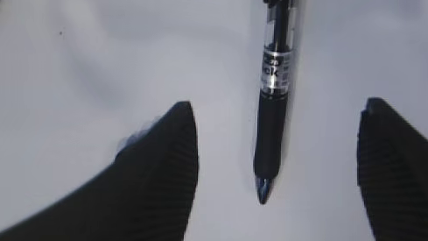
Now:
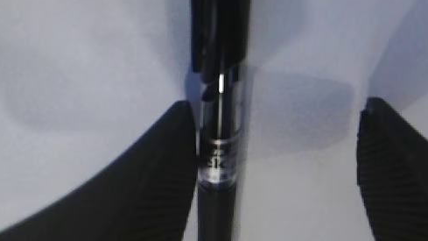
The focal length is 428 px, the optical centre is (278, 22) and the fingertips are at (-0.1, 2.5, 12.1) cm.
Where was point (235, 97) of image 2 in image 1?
[290, 22]
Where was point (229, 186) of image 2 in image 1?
[281, 94]
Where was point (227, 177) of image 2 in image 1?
[279, 85]
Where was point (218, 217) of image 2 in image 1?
[271, 121]
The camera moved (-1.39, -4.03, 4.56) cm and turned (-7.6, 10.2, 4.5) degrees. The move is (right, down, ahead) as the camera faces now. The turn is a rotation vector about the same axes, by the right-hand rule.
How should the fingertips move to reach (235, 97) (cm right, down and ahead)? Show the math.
Match in image 1: (290, 22)
Lens distortion: small
Without the rotation = (290, 22) rotated by (7.6, -10.2, -4.5) degrees = (211, -33)
Parallax in y = -33 - 97 = -130 px
Pixels from centre = -33 - 22 = -55 px
Depth = (focal length * move down - pixels from centre * move ahead) / parallax = (428 * (-4.03) - (-55) * 4.56) / (-130) = (-1724.84 - (-250.8)) / (-130) = -1474.04 / (-130) = 11.3 cm
Right of the camera = (x - centre x) * depth / focal length = (235 - 278) * 11.3 / 428 = -1.1 cm
Down from the camera = (y - centre y) * depth / focal length = (97 - 22) * 11.3 / 428 = 2.0 cm
From the fingertips = (right, down, depth) - fingertips = (-1.1, 2.0, 11.3) - (-0.1, 2.5, 12.1) = (-1.0, -0.5, -0.8) cm
Between the fingers? yes
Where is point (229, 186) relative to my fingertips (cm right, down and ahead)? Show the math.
Match in image 1: (281, 94)
Lens distortion: small
Without the rotation = (281, 94) rotated by (7.6, -10.2, -4.5) degrees = (208, 40)
Parallax in y = 40 - 186 = -146 px
Pixels from centre = 40 - 22 = 18 px
Depth = (focal length * move down - pixels from centre * move ahead) / parallax = (428 * (-4.03) - 18 * 4.56) / (-146) = (-1724.84 - 82.08) / (-146) = -1806.92 / (-146) = 12.4 cm
Right of the camera = (x - centre x) * depth / focal length = (229 - 278) * 12.4 / 428 = -1.4 cm
Down from the camera = (y - centre y) * depth / focal length = (186 - 22) * 12.4 / 428 = 4.8 cm
From the fingertips = (right, down, depth) - fingertips = (-1.4, 4.8, 12.4) - (-0.1, 2.5, 12.1) = (-1.3, 2.3, 0.3) cm
Between the fingers? no
